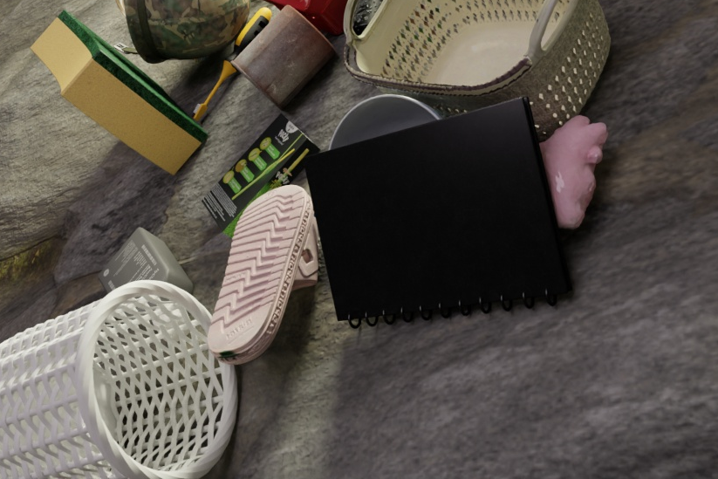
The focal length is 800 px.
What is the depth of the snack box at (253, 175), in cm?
96.8
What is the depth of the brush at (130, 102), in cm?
113.4
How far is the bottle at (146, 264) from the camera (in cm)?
95.3
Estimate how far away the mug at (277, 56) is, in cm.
103.1
